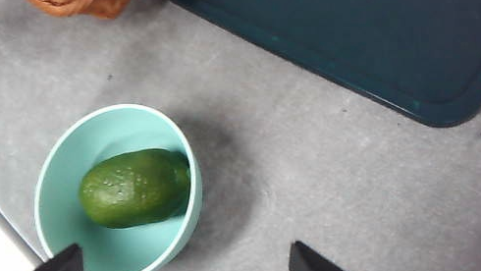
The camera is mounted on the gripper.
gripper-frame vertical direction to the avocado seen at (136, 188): Down.
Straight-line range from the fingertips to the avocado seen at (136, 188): 168 mm.
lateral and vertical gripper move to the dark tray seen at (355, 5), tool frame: Right by 121 mm and up by 54 mm.
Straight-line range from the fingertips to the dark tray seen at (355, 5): 264 mm.
